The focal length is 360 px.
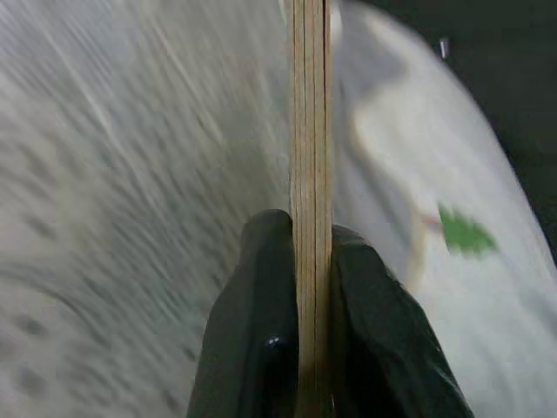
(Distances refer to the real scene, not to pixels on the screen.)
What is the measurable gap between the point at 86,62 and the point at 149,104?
3.9 cm

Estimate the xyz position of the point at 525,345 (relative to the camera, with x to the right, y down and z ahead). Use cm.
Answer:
(15.6, 8.6, 22.5)

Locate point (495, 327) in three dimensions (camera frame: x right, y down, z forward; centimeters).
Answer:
(13.6, 7.5, 22.2)

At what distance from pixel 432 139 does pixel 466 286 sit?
134mm

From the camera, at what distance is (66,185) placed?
0.157 meters

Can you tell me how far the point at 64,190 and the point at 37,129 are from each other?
3.1cm

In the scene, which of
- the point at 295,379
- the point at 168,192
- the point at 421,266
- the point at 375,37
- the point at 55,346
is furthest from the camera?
the point at 375,37

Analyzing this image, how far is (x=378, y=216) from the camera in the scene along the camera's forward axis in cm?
28.0

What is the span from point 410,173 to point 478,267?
0.290 feet

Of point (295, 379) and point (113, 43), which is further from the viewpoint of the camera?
point (113, 43)

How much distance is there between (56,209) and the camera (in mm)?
149

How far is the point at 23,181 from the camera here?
14.4 cm

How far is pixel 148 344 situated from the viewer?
154mm

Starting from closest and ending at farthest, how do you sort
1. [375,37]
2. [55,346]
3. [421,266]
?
[55,346], [421,266], [375,37]

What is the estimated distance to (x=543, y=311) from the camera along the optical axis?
0.784 ft

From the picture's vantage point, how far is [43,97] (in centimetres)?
16.6

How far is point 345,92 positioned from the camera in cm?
38.8

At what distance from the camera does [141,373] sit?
0.147 metres

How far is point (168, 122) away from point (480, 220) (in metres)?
0.231

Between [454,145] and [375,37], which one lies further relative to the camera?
[375,37]

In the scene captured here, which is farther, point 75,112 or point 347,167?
point 347,167

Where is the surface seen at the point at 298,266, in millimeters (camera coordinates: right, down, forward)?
(4, 12, 77)

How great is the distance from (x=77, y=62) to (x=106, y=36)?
37 millimetres
